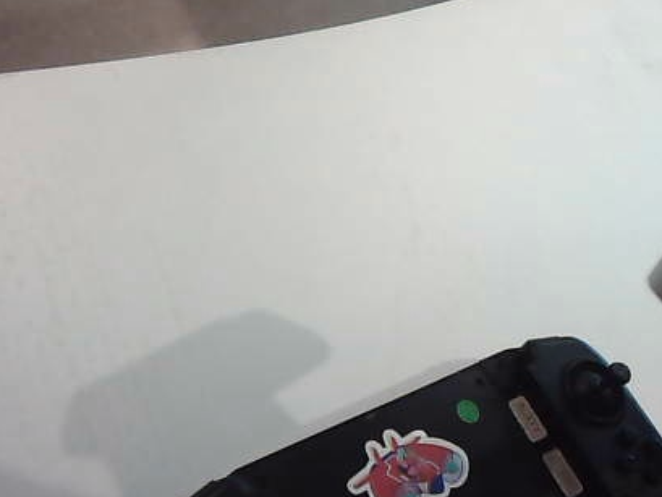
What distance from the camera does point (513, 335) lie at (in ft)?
1.19

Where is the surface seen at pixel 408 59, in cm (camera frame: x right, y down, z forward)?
(4.5, -11.0, 42.8)

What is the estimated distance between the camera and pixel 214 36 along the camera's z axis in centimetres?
126.6

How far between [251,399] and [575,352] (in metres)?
0.14

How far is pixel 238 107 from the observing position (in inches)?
14.44

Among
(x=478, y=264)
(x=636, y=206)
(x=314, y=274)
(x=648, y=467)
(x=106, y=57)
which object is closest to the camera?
(x=648, y=467)

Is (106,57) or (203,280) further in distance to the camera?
(106,57)

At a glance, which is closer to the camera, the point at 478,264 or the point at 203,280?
the point at 203,280

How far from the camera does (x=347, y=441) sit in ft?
0.90

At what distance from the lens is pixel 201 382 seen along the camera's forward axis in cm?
29.7

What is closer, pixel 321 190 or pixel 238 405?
pixel 238 405

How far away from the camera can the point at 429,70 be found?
43.0 centimetres

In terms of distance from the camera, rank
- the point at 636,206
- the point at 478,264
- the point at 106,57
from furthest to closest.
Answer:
1. the point at 106,57
2. the point at 636,206
3. the point at 478,264

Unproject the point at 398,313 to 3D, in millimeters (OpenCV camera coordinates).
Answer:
(32, 31, 345)

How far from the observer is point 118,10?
1221mm

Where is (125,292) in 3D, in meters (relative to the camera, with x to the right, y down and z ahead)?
(-0.083, 0.018, 0.303)

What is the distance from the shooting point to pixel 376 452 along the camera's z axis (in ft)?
0.90

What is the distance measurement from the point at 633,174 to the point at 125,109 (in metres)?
0.30

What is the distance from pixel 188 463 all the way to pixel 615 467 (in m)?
0.17

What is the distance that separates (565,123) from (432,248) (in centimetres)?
14.6

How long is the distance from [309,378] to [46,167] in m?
0.14

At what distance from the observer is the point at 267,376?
0.31m

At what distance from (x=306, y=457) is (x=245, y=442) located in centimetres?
3.6
